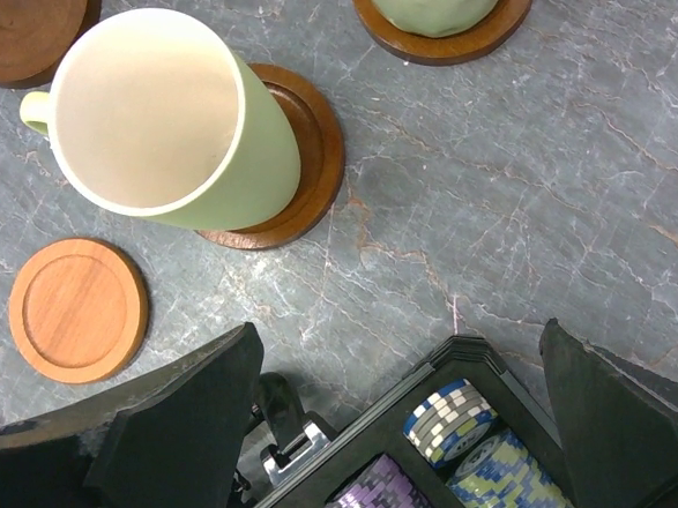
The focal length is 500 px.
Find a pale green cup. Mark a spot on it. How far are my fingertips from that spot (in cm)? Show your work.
Where the fingertips would meet: pixel (399, 335), depth ≈ 15.0 cm
Pale green cup: pixel (161, 116), depth ≈ 24.1 cm
Forward = object depth - fingertip depth = 24.1 - 15.0 = 9.1 cm
Right of the fingertips ≈ -11.7 cm
Down from the fingertips ≈ -9.6 cm
Distance = sqrt(forward^2 + right^2 + down^2) = sqrt(9.1^2 + (-11.7)^2 + (-9.6)^2) = 17.7 cm
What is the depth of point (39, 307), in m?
0.31
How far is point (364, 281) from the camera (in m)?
0.29
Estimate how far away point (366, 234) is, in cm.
29.4
